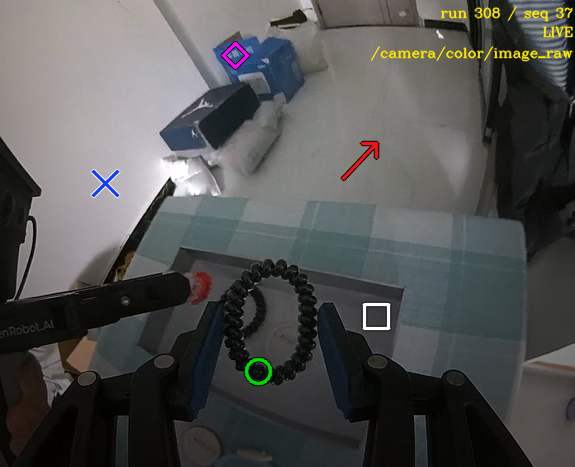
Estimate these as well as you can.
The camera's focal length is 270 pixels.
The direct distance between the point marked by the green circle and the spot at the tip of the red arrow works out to 948 mm.
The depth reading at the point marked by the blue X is 825 mm.
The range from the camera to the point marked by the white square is 190 mm.
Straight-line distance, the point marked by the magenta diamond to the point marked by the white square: 1282 mm.
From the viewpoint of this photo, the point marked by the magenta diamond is 1052 mm away.
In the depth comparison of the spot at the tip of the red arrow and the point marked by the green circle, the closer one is the point marked by the green circle.
